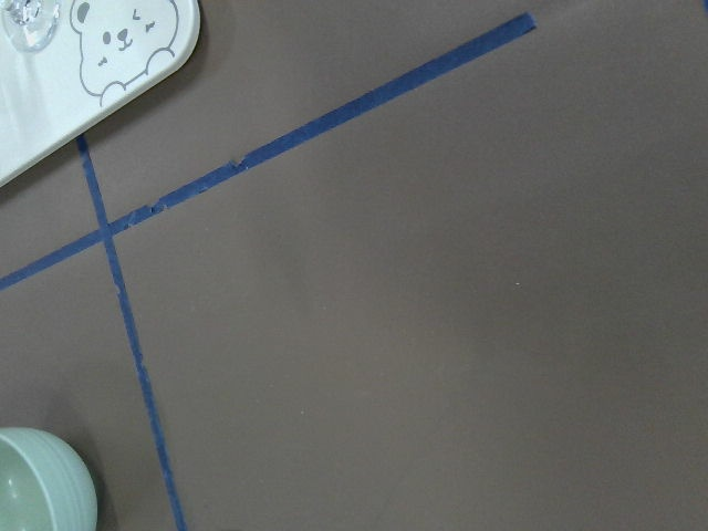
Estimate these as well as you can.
is pixel (212, 333) further away than 80cm from cam
No

What's the straight distance from pixel (503, 319) over to pixel (154, 261) in cm?
Estimated: 24.6cm.

Could you estimate how far pixel (154, 261) is from the camera in cm?
Pixel (154, 261) sits about 36.8cm away.

Given pixel (575, 470) and pixel (230, 379), return the one closer to the camera.
The nearer one is pixel (575, 470).

What's the distance to pixel (116, 229) from the camera position in cm?
Somewhere near 38.3cm.

What is the depth value of pixel (534, 21) in cm?
It's 25.5cm away.

how far away is pixel (503, 319) from the camera in this shot
[cm]
I'd estimate 26.8cm.

